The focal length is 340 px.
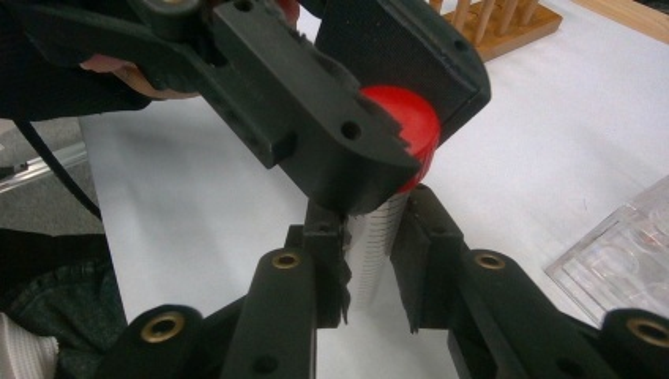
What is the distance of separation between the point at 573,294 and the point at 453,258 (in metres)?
0.17

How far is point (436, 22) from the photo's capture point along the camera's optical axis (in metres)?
0.07

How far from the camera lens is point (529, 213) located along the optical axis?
227 mm

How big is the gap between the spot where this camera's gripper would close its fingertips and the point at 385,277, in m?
0.10

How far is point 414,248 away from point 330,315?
0.084 feet

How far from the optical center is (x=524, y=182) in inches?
9.51

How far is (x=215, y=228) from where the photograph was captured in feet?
0.75

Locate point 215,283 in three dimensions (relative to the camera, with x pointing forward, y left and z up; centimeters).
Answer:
(20.7, 7.1, -5.6)

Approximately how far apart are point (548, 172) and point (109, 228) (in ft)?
1.01

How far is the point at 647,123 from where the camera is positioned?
0.27 metres

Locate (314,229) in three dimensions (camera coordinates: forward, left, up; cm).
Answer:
(7.7, 0.4, -0.9)

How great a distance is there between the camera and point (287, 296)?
0.06 m

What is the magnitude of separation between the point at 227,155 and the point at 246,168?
21mm

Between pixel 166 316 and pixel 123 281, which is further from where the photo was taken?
pixel 123 281

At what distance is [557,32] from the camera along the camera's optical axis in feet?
1.12

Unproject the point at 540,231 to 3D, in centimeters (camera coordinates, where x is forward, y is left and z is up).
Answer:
(21.9, -13.4, -2.7)

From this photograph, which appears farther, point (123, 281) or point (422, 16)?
point (123, 281)

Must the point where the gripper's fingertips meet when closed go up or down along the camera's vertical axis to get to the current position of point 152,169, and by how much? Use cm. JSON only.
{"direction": "up", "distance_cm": 2.4}

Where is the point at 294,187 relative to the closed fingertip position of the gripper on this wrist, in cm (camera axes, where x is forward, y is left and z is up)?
(13.4, 3.7, 1.0)

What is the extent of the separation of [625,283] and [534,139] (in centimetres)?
12.6

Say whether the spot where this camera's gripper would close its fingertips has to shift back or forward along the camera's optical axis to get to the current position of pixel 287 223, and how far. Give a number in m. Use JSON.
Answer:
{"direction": "forward", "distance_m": 0.117}

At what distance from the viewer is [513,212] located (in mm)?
228

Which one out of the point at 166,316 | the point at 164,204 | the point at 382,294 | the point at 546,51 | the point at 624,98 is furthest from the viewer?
the point at 546,51

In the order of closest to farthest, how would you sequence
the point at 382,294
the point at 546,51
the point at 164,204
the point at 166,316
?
the point at 166,316 → the point at 382,294 → the point at 164,204 → the point at 546,51

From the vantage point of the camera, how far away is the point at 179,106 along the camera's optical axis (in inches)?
11.80

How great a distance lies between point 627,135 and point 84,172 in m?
1.33

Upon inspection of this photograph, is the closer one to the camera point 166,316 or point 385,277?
point 166,316
